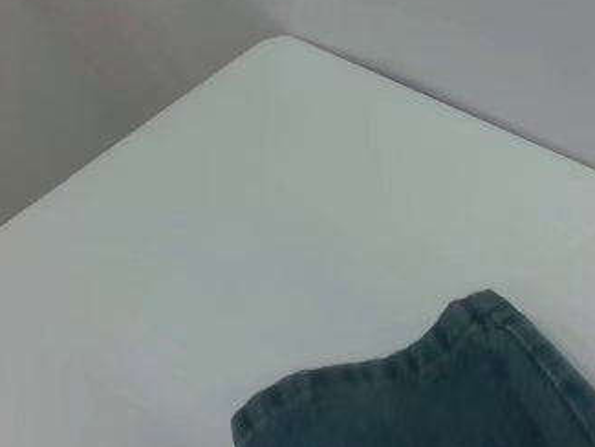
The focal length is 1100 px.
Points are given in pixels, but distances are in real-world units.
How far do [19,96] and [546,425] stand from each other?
1168mm

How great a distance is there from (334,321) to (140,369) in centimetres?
12.7

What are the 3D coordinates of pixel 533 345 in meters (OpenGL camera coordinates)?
(0.118, -0.061, -0.557)

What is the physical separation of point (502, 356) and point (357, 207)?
179 mm

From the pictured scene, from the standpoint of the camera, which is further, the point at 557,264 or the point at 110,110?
the point at 110,110

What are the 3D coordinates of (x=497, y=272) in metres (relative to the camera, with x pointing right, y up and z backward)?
(0.111, -0.027, -0.616)

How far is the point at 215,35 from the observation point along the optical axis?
1.037 metres

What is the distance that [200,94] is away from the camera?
90.5 cm

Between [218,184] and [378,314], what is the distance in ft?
0.694

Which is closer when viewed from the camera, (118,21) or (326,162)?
(326,162)

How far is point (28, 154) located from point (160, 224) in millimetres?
850

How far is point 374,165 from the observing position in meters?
0.735

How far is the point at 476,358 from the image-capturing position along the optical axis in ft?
1.872

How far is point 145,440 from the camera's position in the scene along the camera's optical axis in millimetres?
633

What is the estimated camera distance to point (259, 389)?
62.7cm

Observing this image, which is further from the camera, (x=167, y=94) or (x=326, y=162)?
(x=167, y=94)

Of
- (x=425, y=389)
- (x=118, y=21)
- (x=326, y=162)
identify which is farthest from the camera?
(x=118, y=21)

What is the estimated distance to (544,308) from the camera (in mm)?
583

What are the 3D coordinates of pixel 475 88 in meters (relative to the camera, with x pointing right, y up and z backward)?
(0.113, 0.085, -0.697)

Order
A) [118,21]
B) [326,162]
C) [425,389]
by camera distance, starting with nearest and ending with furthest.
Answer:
1. [425,389]
2. [326,162]
3. [118,21]

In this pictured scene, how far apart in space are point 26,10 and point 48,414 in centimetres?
93.8

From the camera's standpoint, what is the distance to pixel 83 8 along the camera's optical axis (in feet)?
4.497

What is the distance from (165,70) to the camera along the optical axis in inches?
49.51
